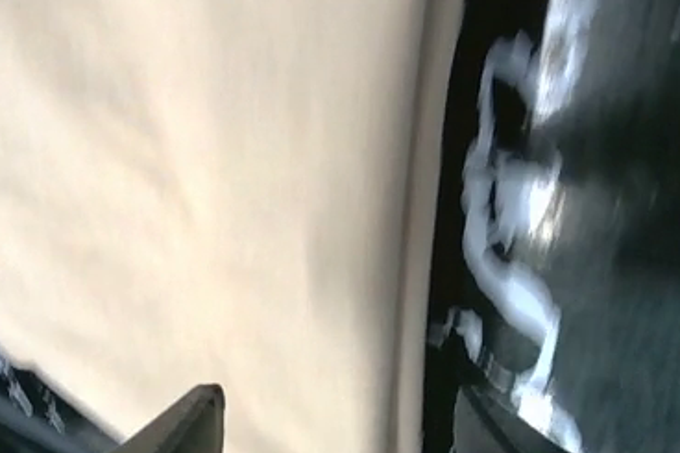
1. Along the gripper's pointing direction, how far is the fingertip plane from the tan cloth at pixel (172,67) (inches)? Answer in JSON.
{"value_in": 3.1}
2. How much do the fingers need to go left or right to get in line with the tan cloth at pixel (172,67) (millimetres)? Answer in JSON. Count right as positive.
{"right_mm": -41}
